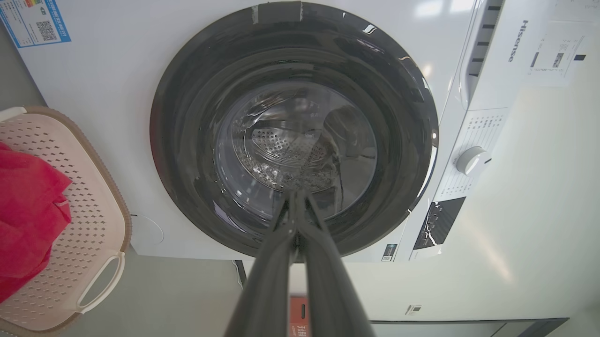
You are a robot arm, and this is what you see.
Q1. Judging by the image, how wide do you think the white dial is?
A1. 54 millimetres

Q2. Range to the white dial?
A2. 433 millimetres

